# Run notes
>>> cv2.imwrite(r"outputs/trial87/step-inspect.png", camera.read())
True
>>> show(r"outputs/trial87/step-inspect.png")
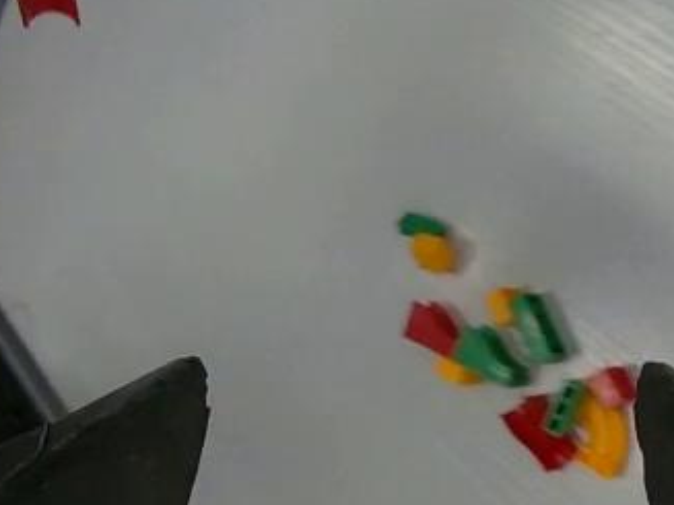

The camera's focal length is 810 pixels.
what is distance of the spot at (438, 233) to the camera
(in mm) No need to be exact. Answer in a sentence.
Along the camera's viewing axis, the spot at (438, 233) is 396 mm out.
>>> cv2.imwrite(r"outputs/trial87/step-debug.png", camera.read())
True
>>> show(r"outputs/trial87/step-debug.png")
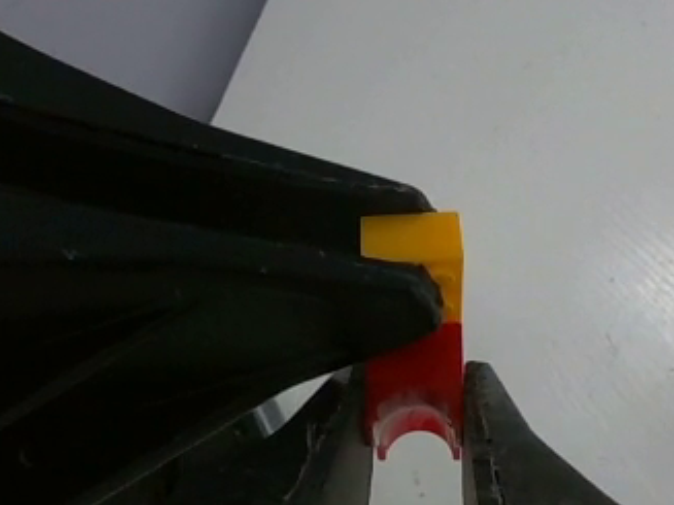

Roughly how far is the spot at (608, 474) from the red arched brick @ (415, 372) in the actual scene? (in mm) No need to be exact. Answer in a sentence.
The real-world distance between the spot at (608, 474) and the red arched brick @ (415, 372) is approximately 288 mm.
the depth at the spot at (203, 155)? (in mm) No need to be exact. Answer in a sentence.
The picture puts the spot at (203, 155) at a depth of 126 mm.
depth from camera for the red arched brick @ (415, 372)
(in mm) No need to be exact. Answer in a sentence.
The camera is separated from the red arched brick @ (415, 372) by 129 mm.
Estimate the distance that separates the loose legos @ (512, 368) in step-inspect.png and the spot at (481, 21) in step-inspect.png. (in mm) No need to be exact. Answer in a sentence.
The vector from the loose legos @ (512, 368) in step-inspect.png to the spot at (481, 21) in step-inspect.png has a length of 169 mm.
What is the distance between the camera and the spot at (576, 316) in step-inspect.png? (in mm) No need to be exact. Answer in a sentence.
The spot at (576, 316) in step-inspect.png sits 348 mm from the camera.
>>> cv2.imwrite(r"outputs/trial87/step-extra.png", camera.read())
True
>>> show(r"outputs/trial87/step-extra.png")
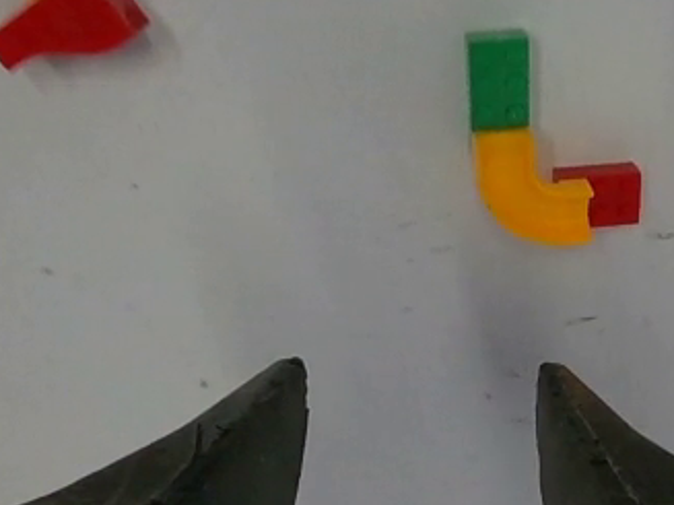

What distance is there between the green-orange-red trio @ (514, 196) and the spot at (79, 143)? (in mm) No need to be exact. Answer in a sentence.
The spot at (79, 143) lies at a distance from the green-orange-red trio @ (514, 196) of about 120 mm.
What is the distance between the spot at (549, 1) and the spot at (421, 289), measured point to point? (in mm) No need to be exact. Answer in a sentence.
distance from the spot at (549, 1) to the spot at (421, 289) is roughly 92 mm
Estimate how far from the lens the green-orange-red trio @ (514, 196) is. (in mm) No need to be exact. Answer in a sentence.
The green-orange-red trio @ (514, 196) lies at roughly 216 mm from the camera.
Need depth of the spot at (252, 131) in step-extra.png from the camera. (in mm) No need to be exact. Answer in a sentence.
The distance from the camera to the spot at (252, 131) in step-extra.png is 229 mm.
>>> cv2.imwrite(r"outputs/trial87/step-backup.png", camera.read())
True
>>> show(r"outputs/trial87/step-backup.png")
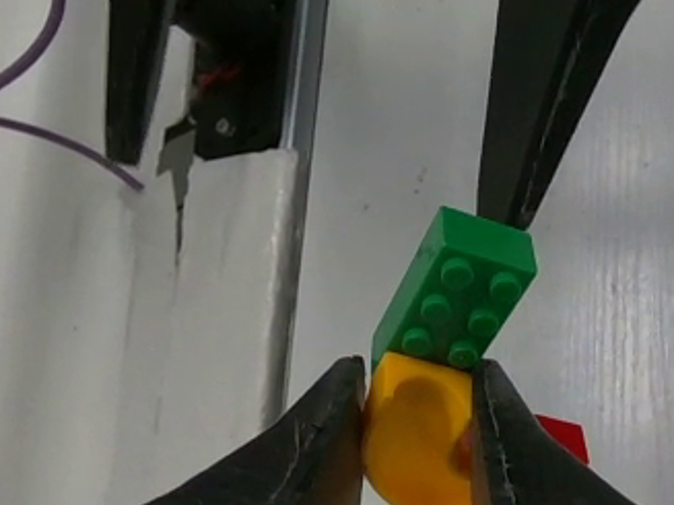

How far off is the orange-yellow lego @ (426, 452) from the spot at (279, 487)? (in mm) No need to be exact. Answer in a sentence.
The estimated distance from the orange-yellow lego @ (426, 452) to the spot at (279, 487) is 51 mm.
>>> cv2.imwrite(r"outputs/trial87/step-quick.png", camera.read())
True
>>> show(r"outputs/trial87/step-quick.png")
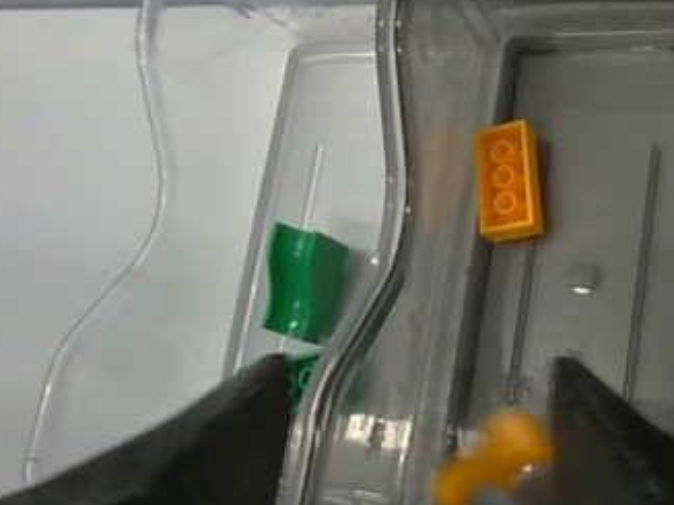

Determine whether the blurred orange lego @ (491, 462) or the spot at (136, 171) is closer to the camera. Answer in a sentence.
In the comparison between the blurred orange lego @ (491, 462) and the spot at (136, 171), the closer to the camera is the blurred orange lego @ (491, 462).
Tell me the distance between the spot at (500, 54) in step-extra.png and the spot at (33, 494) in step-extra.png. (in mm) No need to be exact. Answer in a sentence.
The spot at (33, 494) in step-extra.png lies at a distance from the spot at (500, 54) in step-extra.png of about 216 mm.
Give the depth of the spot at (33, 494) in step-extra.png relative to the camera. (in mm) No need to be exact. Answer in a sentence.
The scene depth at the spot at (33, 494) in step-extra.png is 292 mm.
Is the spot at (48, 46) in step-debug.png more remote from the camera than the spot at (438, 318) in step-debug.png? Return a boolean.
true
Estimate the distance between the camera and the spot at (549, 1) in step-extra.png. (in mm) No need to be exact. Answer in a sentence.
From where the picture was taken, the spot at (549, 1) in step-extra.png is about 208 mm away.
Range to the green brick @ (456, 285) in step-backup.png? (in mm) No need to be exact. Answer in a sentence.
The picture puts the green brick @ (456, 285) in step-backup.png at a depth of 122 mm.
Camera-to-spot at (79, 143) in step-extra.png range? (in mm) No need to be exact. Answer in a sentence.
The camera sees the spot at (79, 143) in step-extra.png at a depth of 233 mm.
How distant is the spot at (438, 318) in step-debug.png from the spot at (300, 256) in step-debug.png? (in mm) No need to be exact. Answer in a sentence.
distance from the spot at (300, 256) in step-debug.png to the spot at (438, 318) in step-debug.png is roughly 24 mm
